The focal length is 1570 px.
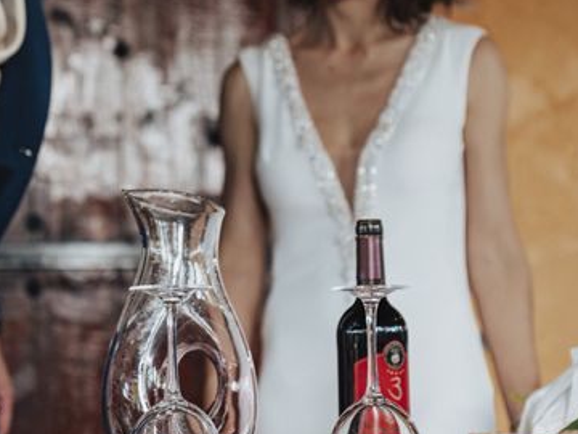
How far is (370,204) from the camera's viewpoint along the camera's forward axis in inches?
101

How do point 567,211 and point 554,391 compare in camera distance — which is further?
point 567,211

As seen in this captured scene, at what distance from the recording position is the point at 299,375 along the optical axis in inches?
103

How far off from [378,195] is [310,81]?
0.29 m

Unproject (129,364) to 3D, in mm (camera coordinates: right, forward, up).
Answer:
(-161, 1581, -148)

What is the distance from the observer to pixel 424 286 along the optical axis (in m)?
2.58

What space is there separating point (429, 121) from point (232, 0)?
1248 millimetres

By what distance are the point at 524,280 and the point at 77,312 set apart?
4.55 ft

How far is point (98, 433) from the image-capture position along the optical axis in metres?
3.64

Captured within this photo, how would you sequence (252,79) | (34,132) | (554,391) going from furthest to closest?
(252,79) > (34,132) > (554,391)

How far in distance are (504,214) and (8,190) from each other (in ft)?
2.66

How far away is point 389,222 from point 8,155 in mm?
639

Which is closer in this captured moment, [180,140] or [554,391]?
[554,391]

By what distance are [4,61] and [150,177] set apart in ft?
4.44

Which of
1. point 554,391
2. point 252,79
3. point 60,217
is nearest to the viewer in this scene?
point 554,391

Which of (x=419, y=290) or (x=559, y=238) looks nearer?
(x=419, y=290)

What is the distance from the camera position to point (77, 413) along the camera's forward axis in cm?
363

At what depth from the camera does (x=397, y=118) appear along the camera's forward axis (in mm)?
2623

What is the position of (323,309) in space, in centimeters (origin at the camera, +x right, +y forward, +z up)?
(6, 260, -15)

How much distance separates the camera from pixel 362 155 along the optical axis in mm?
2598

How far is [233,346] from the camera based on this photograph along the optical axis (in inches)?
63.3

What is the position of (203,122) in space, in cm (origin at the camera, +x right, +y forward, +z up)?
(-20, 372, 22)

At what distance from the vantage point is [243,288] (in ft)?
8.86
